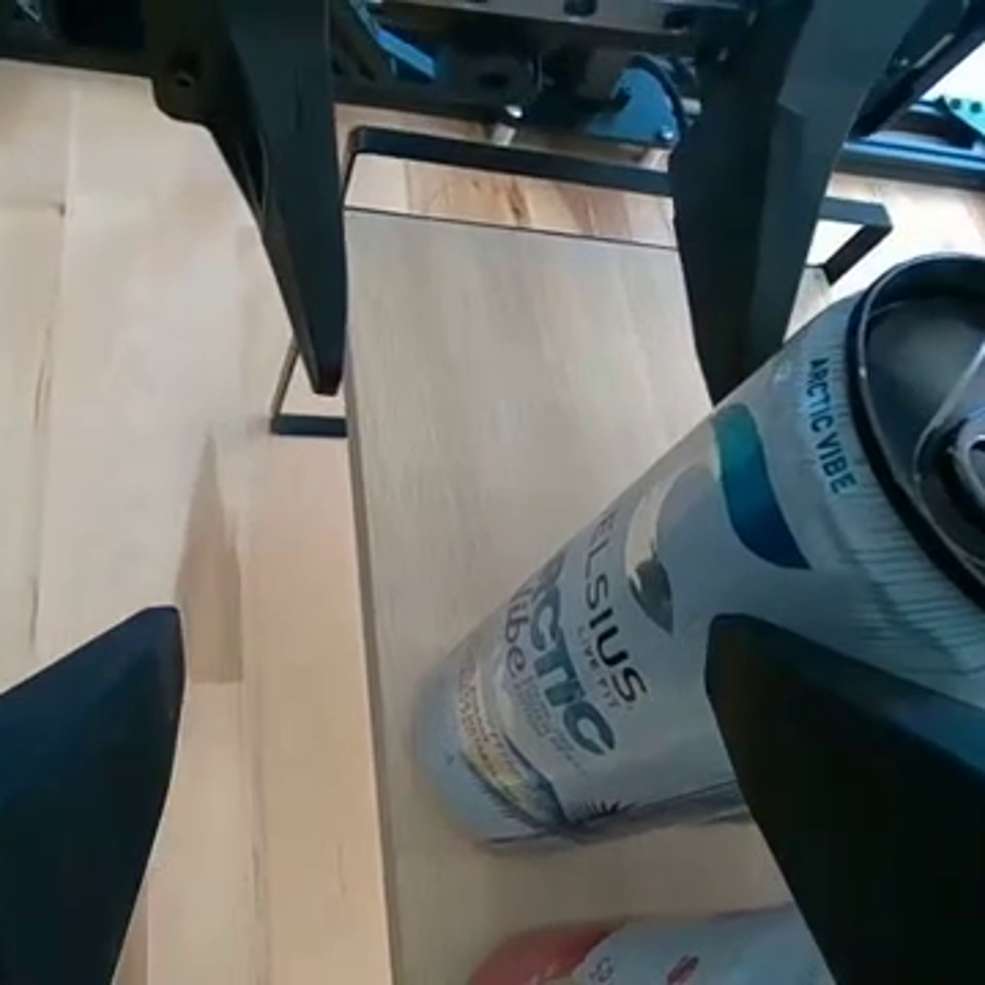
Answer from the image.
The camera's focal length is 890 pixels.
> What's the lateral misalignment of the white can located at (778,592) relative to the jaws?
Compared with the fingertips, the white can located at (778,592) sits off to the side by 1.4 in right.
